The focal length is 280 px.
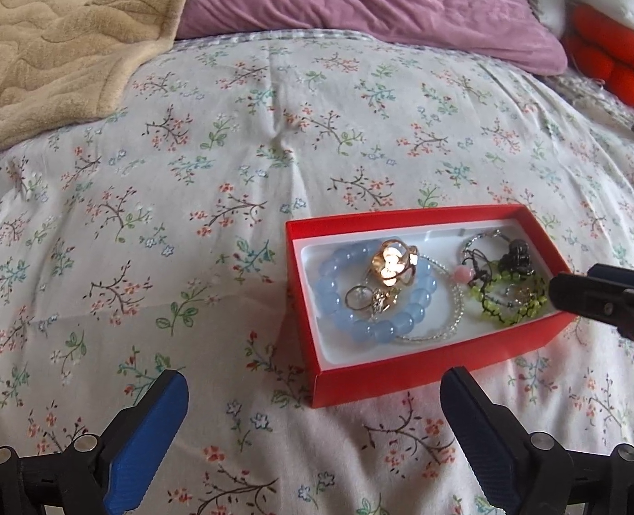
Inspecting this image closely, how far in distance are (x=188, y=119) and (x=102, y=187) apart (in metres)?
0.115

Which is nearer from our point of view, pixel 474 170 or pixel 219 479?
pixel 219 479

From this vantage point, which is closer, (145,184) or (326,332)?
(326,332)

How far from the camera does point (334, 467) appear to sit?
15.8 cm

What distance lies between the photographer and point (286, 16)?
1.544 ft

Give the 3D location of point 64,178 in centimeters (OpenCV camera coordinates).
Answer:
(-30.1, -9.9, 31.2)

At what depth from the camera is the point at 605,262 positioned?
25.0 centimetres

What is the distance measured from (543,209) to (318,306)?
27.0cm

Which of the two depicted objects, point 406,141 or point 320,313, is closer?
point 320,313

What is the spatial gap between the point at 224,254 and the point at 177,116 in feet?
0.638

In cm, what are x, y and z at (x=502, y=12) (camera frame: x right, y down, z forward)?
(38.3, -51.7, 47.9)

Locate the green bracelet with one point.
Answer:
(506, 306)

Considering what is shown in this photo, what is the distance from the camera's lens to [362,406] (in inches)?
7.09

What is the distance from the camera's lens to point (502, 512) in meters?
0.136

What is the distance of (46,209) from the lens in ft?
0.946

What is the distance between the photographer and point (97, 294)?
21.1 cm

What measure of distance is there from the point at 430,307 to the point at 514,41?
665mm

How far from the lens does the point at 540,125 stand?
1.177ft
